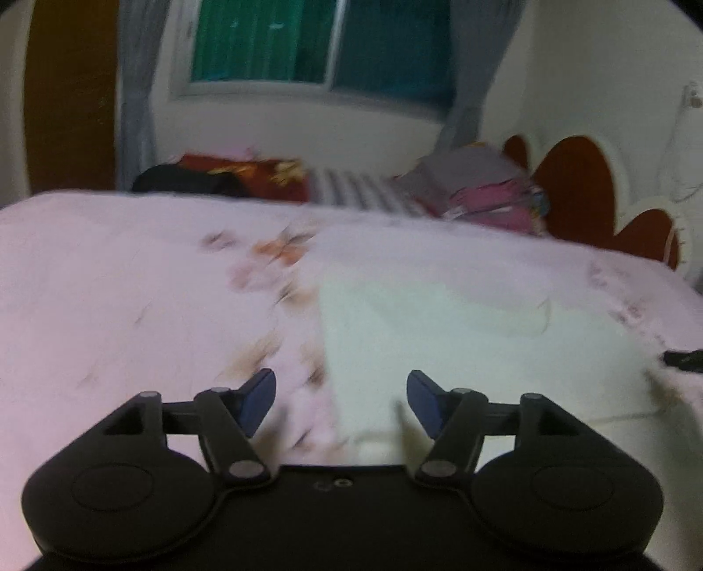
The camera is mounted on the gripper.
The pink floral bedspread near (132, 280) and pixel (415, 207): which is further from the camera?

pixel (415, 207)

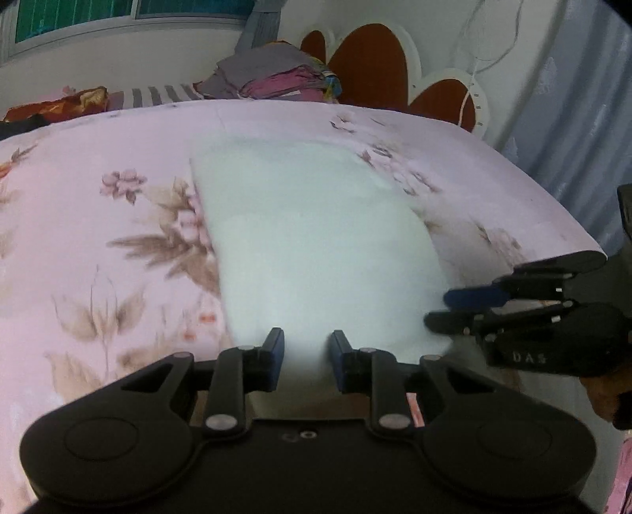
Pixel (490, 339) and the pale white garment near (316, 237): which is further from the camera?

the pale white garment near (316, 237)

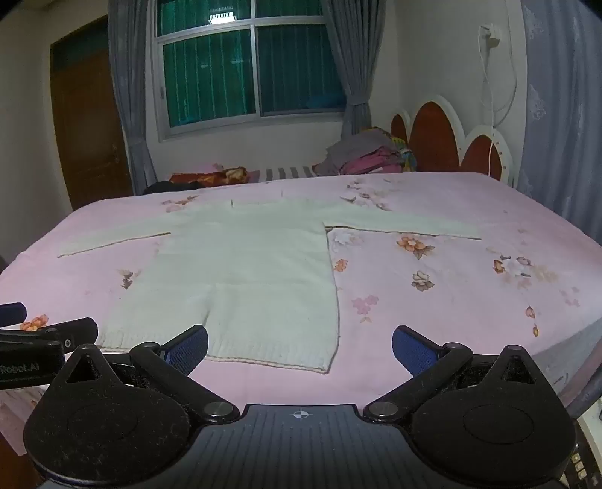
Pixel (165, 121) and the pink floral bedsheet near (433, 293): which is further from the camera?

pixel (165, 121)

